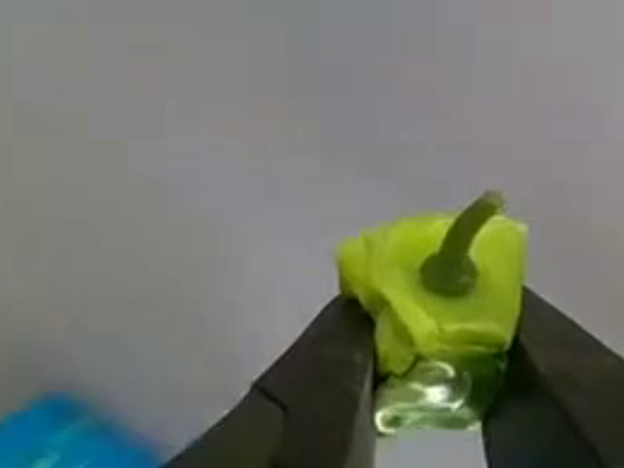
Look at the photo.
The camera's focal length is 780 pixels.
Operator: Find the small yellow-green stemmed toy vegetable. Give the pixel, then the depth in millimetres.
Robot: 430,297, 88mm
